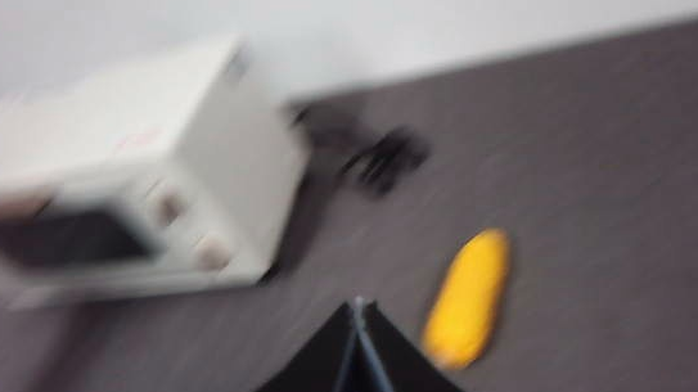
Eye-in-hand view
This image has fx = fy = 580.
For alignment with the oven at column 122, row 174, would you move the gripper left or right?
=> left
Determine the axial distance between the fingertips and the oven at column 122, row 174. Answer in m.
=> ~0.357 m
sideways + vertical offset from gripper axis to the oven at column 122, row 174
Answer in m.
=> 0.204 m left / 0.084 m down
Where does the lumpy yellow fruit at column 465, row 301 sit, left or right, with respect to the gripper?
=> right
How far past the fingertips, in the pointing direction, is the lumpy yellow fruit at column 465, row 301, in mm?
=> ~296 mm
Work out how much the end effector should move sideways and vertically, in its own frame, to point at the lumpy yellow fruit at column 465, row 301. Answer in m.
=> 0.085 m right / 0.173 m down
